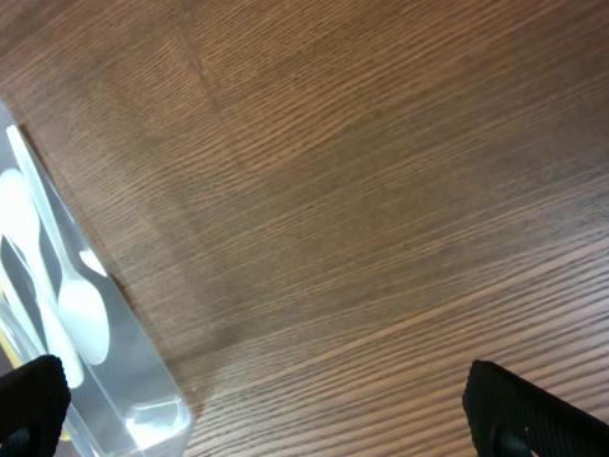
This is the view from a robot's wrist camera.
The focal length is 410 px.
To bring the tool in line with the white spoon at <81, 306>, nudge it left.
The gripper's remaining advance to be level with the white spoon at <81, 306> is 6.4 in.
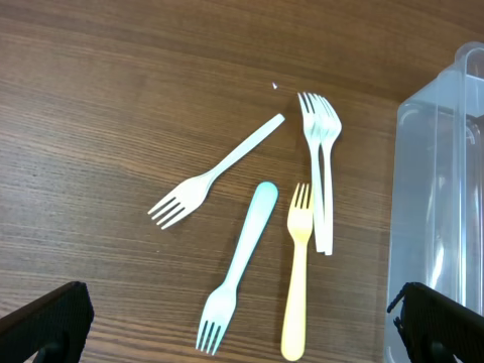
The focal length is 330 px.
To bring the tool in line with the white fork at <180, 202>, nudge it left.
The gripper's remaining advance to be level with the white fork at <180, 202> is 7.4 in.
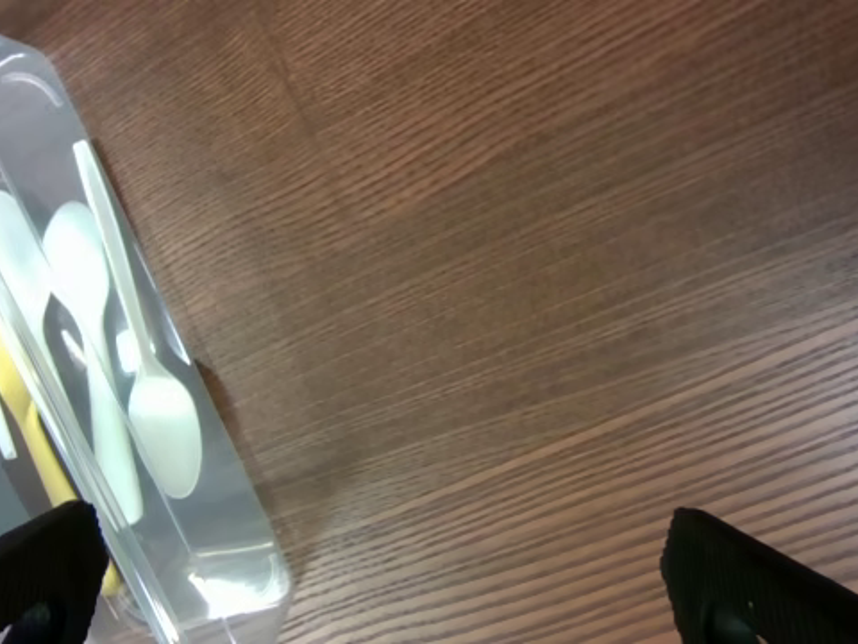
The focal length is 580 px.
To bring the tool in line with the white spoon at <75, 256>, nudge it left.
The gripper's remaining advance to be level with the white spoon at <75, 256> is 7.4 in.
